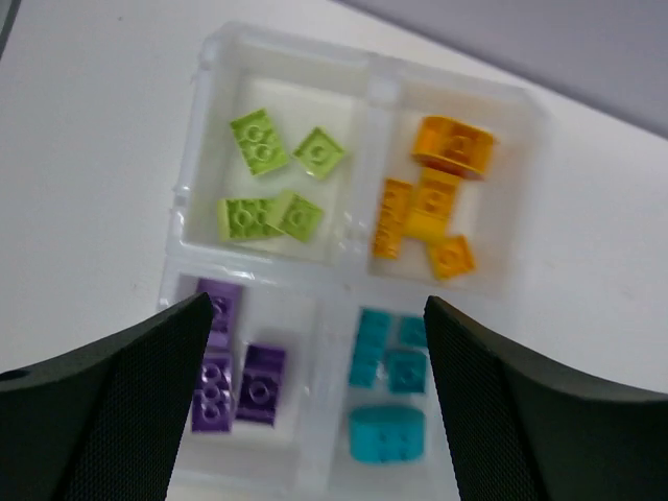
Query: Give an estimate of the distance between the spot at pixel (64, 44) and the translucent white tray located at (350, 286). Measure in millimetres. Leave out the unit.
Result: 315
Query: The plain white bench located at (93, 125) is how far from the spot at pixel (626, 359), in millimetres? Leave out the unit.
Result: 531
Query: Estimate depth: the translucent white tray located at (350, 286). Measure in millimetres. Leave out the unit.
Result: 286
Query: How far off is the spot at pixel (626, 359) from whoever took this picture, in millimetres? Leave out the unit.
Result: 389
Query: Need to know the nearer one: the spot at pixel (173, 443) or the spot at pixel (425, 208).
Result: spot at pixel (173, 443)
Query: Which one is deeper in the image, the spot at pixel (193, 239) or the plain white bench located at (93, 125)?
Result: plain white bench located at (93, 125)
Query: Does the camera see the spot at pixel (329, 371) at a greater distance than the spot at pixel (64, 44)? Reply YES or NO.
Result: NO
